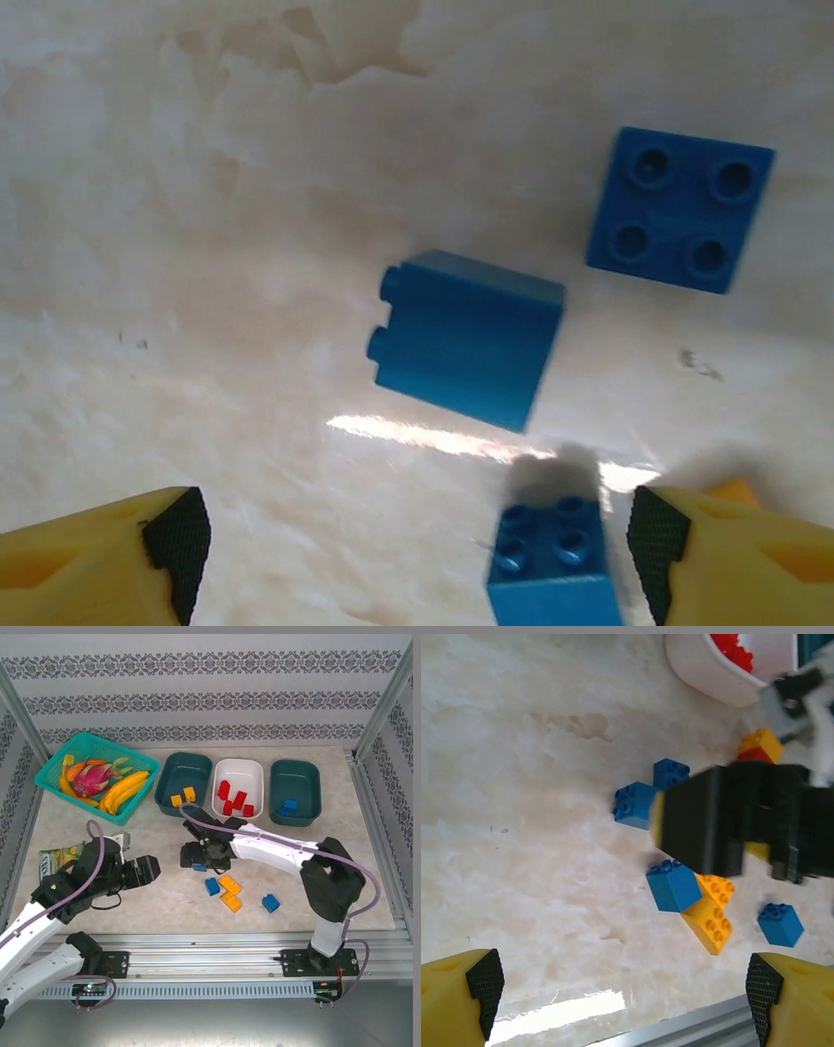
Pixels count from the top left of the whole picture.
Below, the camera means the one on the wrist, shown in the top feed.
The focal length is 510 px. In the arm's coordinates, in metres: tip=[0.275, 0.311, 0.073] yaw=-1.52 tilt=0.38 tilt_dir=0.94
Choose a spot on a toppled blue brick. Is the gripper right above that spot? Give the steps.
Toppled blue brick: at (465, 336)
Where the gripper would land: (481, 392)
Gap right in the image ~ 0.001 m
Gap up in the image ~ 0.025 m
Image right, in the arm's axes = (cos(yaw), sin(yaw)) = (cos(-1.52), sin(-1.52)) = (0.051, -0.999)
Image up, in the arm's axes = (-sin(yaw), cos(yaw)) = (0.999, 0.051)
Move = gap right * image right + gap up * image up = 0.001 * (0.051, -0.999) + 0.025 * (0.999, 0.051) = (0.025, 0.000) m
New position = tip + move = (0.275, 0.311) + (0.025, 0.000) = (0.300, 0.311) m
Length of the move = sqrt(0.025**2 + 0.000**2) = 0.025 m
Lined up (within 0.02 m)? 0.025 >= 0.02, so no
